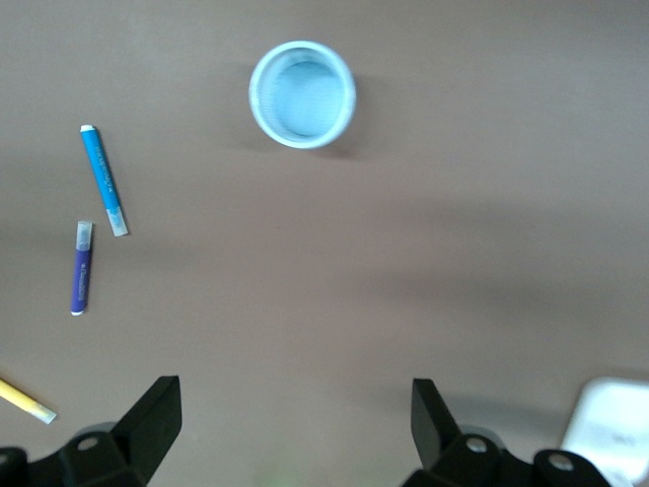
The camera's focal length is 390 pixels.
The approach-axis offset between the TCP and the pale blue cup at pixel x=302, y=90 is 11.4 inches.
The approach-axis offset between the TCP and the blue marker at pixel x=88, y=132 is 11.9 inches.
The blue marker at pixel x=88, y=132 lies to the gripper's left.
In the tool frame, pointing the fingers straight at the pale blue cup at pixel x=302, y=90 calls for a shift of 0.5 inches left and 7.7 inches up.
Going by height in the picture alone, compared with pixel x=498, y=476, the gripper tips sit higher.
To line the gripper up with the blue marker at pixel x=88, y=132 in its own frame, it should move 10.1 inches left and 6.1 inches up.
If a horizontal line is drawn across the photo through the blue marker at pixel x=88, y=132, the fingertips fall below it.
